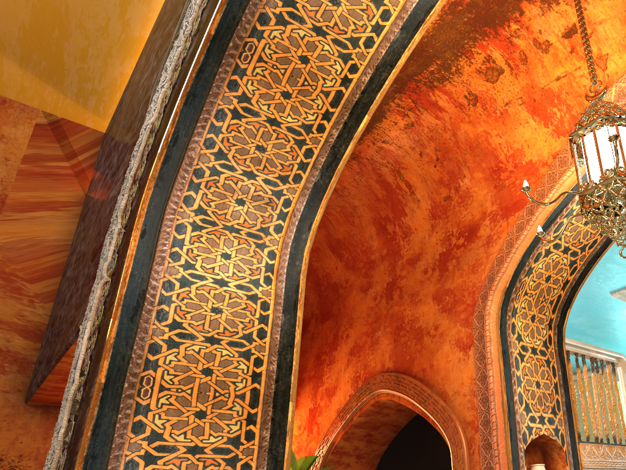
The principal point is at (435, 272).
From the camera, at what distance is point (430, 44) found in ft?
15.1

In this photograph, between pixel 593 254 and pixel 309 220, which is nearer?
pixel 309 220

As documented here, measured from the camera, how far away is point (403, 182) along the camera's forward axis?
6258mm

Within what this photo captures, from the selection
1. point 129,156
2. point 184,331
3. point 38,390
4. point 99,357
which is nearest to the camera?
point 99,357

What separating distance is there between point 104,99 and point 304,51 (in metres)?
5.62

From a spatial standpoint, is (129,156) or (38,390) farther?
(38,390)

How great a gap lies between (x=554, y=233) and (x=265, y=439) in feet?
10.7

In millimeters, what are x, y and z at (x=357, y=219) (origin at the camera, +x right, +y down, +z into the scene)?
(-1096, -706, 6945)

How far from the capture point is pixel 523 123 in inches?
203

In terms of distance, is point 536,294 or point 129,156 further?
point 536,294

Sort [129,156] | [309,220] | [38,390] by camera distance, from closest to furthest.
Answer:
1. [309,220]
2. [129,156]
3. [38,390]

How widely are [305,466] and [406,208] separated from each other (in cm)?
349

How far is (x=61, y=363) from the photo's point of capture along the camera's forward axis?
457cm

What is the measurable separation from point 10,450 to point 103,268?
4.39 meters

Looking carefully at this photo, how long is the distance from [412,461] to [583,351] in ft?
8.42

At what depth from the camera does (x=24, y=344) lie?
20.1 feet

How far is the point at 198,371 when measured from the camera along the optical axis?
10.2ft

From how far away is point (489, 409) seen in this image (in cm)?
476

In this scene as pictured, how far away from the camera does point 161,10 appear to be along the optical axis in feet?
18.7

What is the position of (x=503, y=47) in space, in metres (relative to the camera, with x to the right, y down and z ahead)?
(0.56, -2.06, 4.78)

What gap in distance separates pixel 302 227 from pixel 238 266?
55 centimetres

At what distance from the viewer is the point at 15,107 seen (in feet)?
22.7

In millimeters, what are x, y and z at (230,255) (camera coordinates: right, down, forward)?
(-1395, -113, 3490)
